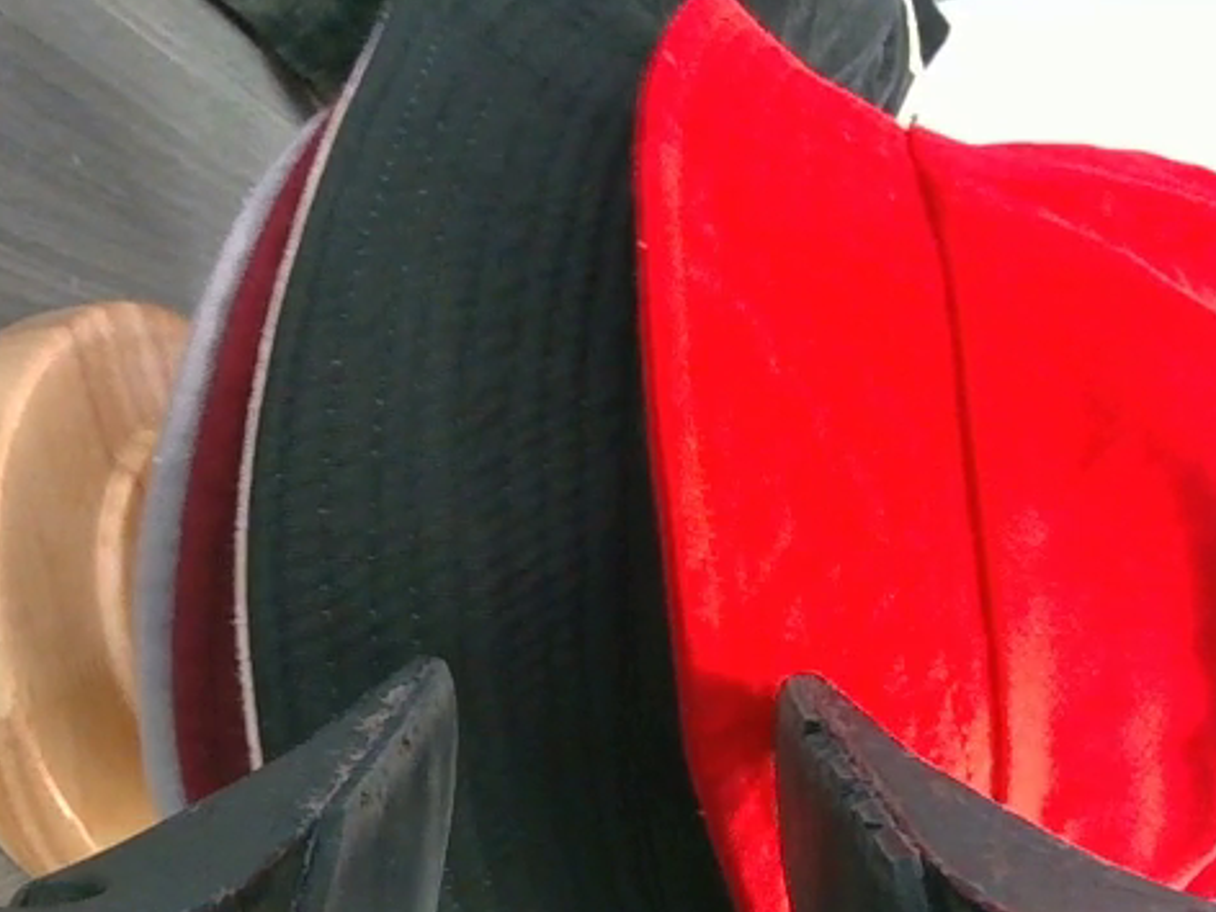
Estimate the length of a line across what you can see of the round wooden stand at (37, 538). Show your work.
Real size ≈ 12.3 cm
Edge pixels: (18, 866), (51, 313)
Size in the image = √((51 - 18)² + (866 - 313)²) = 554 px
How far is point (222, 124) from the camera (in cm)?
38.7
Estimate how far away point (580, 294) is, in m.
0.168
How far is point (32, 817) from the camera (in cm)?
22.9
